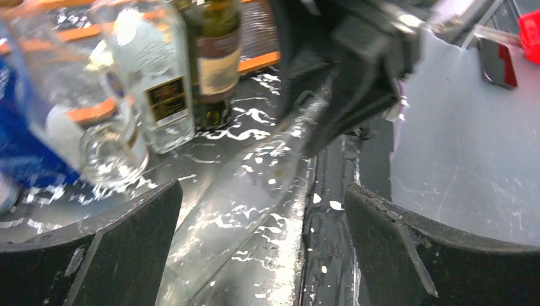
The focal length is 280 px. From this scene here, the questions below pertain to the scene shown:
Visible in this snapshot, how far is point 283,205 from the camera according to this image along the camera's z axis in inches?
14.99

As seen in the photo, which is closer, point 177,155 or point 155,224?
point 155,224

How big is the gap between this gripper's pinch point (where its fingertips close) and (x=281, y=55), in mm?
94

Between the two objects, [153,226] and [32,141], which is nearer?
[153,226]

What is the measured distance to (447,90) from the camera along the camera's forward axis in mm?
551

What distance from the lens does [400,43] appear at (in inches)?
5.12

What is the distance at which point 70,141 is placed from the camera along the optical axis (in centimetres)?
26.5

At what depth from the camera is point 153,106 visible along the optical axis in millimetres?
302

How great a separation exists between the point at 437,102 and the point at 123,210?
590 millimetres

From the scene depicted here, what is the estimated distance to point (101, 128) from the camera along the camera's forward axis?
26.7 centimetres

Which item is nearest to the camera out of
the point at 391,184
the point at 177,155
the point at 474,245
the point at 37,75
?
the point at 474,245

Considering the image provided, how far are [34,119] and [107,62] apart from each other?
3.21 inches

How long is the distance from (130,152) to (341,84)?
0.850ft

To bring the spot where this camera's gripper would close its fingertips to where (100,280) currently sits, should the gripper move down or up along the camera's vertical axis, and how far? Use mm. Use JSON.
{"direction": "down", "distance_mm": 18}

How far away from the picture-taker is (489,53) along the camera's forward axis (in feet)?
2.065

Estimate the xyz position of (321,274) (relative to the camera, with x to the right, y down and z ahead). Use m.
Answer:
(0.072, 0.150, 0.346)

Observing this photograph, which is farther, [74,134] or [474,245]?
[74,134]

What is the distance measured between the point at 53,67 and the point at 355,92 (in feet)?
0.747

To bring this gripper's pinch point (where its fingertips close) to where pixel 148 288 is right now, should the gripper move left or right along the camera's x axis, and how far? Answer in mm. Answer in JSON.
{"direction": "left", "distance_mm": 45}

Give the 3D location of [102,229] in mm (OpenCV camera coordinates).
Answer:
(-50, 22, 84)

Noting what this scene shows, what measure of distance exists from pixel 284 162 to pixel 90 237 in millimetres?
144

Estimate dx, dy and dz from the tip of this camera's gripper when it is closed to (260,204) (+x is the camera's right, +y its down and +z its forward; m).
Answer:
(-0.001, 0.017, 0.050)

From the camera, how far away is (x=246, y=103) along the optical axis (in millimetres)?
457

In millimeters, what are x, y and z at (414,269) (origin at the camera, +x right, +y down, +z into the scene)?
(44, 34, 80)

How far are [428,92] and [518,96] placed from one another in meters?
0.220

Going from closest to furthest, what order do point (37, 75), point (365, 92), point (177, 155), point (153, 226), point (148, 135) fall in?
1. point (153, 226)
2. point (365, 92)
3. point (37, 75)
4. point (148, 135)
5. point (177, 155)

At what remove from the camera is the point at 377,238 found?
0.106m
